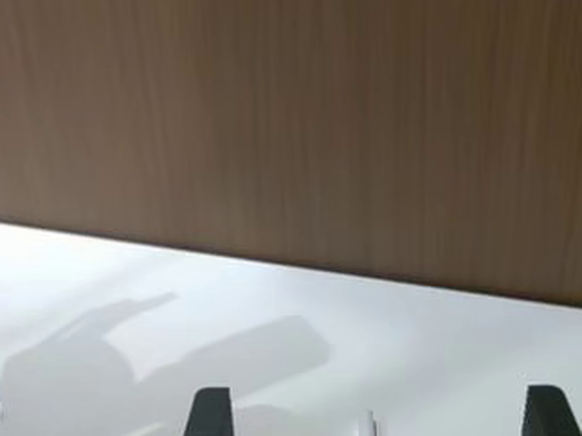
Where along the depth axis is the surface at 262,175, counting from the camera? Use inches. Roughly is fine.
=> 18 inches.
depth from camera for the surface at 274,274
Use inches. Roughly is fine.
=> 19 inches.
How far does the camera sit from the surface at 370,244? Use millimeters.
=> 453 millimeters.
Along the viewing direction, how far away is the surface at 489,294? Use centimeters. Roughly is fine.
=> 44 centimeters.
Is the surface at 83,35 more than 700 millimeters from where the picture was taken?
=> No.
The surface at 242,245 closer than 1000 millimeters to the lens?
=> Yes.
